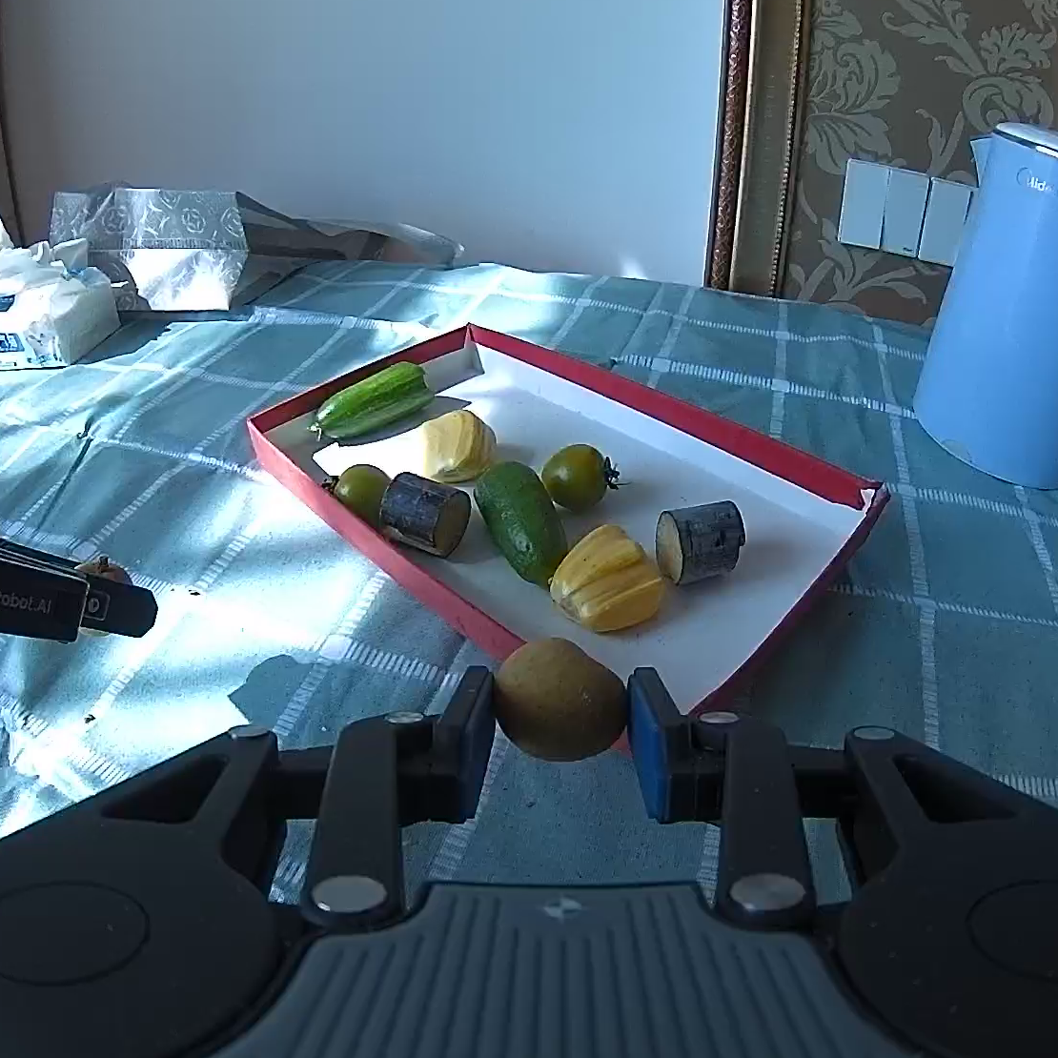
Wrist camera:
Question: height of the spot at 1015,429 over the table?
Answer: Approximately 1.3 inches.

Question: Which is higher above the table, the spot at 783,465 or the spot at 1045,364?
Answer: The spot at 1045,364.

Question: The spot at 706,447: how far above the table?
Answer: Approximately 0.7 inches.

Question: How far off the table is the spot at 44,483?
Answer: Approximately 0.0 inches.

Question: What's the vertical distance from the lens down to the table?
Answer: Approximately 9.5 inches.

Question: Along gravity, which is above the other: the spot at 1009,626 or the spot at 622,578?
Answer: The spot at 622,578.

